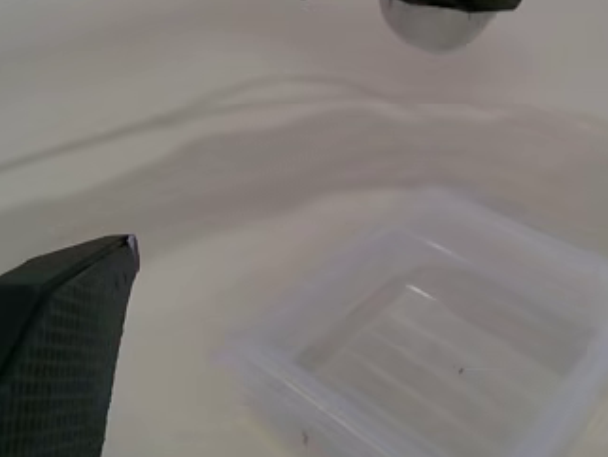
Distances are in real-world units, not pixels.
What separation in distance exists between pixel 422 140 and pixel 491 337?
0.424 ft

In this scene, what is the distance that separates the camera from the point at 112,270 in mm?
94

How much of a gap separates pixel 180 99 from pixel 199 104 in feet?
0.04

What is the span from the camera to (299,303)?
285mm

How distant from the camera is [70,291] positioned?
8.0cm

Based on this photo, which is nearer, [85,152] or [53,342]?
[53,342]

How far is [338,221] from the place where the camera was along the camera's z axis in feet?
1.06

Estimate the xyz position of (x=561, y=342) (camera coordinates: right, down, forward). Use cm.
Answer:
(9.4, 4.1, 26.8)

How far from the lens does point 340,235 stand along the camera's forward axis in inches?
12.39

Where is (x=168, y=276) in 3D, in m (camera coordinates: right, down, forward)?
(-0.054, 0.019, 0.299)

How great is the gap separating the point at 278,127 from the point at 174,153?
0.06 metres

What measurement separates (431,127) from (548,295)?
4.93 inches

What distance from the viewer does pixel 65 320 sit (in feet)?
0.26

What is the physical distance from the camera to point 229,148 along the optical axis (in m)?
0.37

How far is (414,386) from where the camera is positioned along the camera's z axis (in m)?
0.25

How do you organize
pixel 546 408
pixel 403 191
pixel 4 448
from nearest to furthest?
pixel 4 448 → pixel 546 408 → pixel 403 191

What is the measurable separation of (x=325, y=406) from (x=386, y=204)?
0.11 meters

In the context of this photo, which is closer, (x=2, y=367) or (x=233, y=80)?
(x=2, y=367)

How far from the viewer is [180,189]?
34.3 cm

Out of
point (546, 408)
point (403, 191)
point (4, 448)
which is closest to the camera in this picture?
point (4, 448)

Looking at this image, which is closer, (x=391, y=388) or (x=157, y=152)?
(x=391, y=388)

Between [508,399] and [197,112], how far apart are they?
0.23m

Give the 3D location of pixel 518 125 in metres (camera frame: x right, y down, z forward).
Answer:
(0.111, -0.054, 0.379)
